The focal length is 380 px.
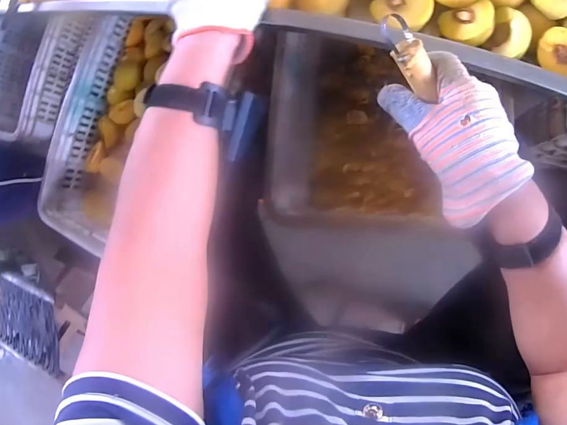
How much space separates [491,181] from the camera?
24.1 centimetres

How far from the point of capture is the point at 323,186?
76.6 cm

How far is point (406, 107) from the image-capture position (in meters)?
0.273

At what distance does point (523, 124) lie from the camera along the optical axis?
0.703 metres

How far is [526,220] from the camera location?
0.243 m

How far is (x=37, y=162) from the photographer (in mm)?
655

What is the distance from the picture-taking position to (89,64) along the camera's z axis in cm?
68.4

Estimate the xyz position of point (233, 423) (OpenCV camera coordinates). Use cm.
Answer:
(-3.4, 13.7, 21.7)

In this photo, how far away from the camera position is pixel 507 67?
0.316 m

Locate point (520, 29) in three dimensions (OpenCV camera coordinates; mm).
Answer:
(250, -189, 308)

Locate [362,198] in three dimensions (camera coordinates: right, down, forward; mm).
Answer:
(158, -27, 747)

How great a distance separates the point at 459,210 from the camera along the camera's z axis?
10.37 inches
